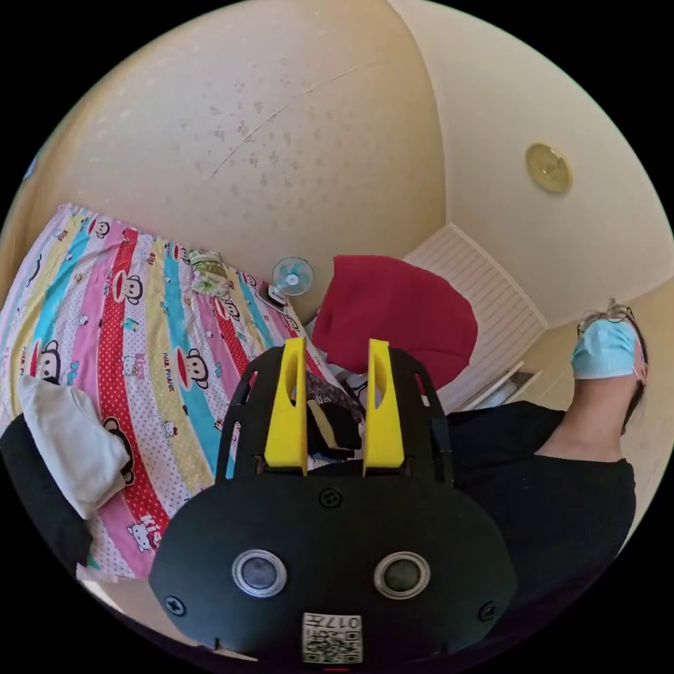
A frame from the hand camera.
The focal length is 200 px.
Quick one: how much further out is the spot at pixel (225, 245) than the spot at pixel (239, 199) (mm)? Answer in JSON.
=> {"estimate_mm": 219}
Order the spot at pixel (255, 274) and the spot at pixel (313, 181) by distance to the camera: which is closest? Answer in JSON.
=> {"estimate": "spot at pixel (313, 181)"}
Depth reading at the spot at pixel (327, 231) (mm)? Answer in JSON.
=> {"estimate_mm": 1586}
